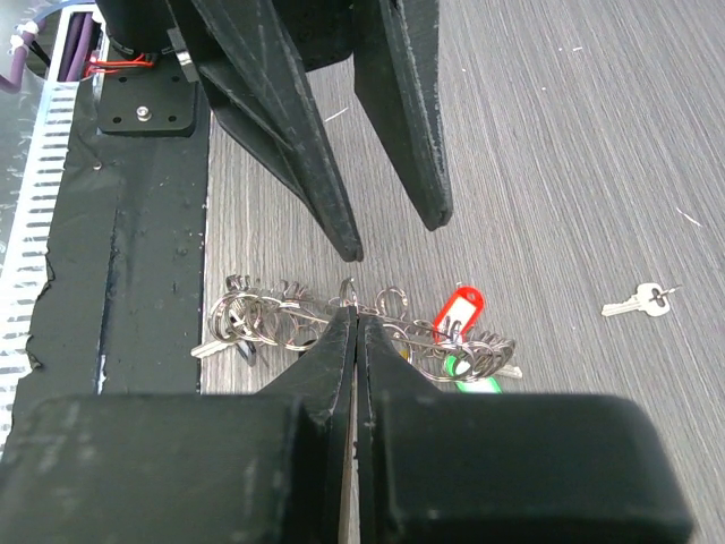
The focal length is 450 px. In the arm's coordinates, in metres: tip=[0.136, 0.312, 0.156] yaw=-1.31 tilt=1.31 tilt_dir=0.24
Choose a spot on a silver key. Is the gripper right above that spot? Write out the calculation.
Silver key: at (650, 297)
Going straight down, the gripper lands at: (338, 394)
Error right in the picture: about 0.222 m
Error up in the picture: about 0.072 m
Picture right, in the arm's axes = (cos(yaw), sin(yaw)) = (cos(-1.31), sin(-1.31)) = (0.258, -0.966)
Picture up, in the arm's axes = (-sin(yaw), cos(yaw)) = (0.966, 0.258)
Move = error right * picture right + error up * picture up = 0.222 * (0.258, -0.966) + 0.072 * (0.966, 0.258) = (0.127, -0.196) m
Target = tip + move = (0.136, 0.312) + (0.127, -0.196) = (0.263, 0.116) m
Length of the move = sqrt(0.127^2 + (-0.196)^2) = 0.234 m
Lined up (within 0.02 m)? 0.234 >= 0.02, so no
